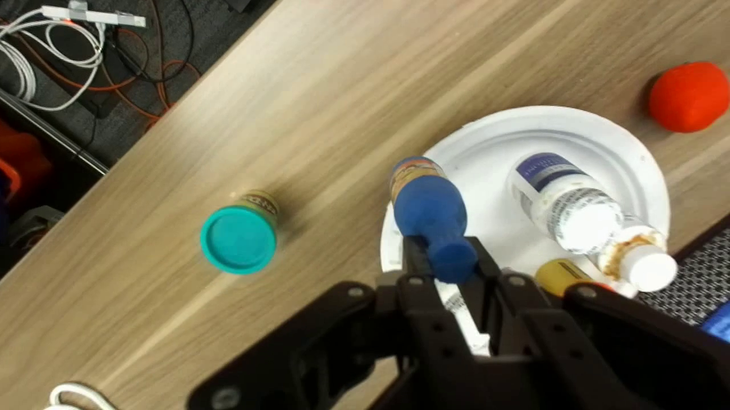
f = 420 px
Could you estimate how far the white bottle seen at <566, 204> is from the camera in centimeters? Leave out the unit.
24.5
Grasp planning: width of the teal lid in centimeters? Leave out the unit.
5.0
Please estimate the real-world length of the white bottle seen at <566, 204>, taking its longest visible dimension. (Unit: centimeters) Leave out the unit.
8.4
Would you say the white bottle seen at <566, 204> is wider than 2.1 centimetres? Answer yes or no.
Yes
